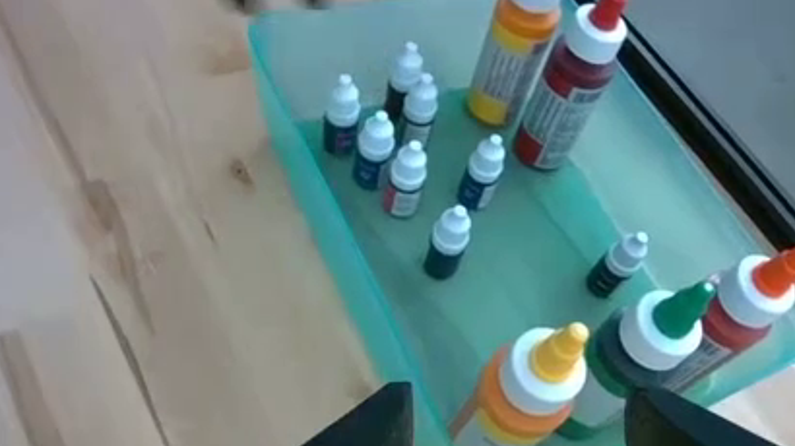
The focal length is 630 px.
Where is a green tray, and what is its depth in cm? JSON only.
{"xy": [629, 187], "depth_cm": 36.6}
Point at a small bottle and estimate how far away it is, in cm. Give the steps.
Pixel: (518, 408)
Opposite edges: (481, 374), (561, 421)
Apparent size = √((561 − 481)² + (421 − 374)²) = 93 px
Physical size ≈ 3.1 cm
Depth = focal length × physical size / apparent size = 630 × 3.1 / 93 = 21.0 cm
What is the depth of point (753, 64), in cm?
204.3
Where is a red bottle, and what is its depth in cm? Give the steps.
Pixel: (582, 63)
Opposite edges: (552, 56), (607, 84)
Apparent size = √((607 − 552)² + (84 − 56)²) = 62 px
Physical size ≈ 3.2 cm
Depth = focal length × physical size / apparent size = 630 × 3.2 / 62 = 32.5 cm
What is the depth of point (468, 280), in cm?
33.3
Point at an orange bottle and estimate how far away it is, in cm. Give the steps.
Pixel: (526, 8)
Opposite edges: (489, 32), (546, 51)
Apparent size = √((546 − 489)² + (51 − 32)²) = 60 px
Physical size ≈ 3.2 cm
Depth = focal length × physical size / apparent size = 630 × 3.2 / 60 = 33.6 cm
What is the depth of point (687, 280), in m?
0.367
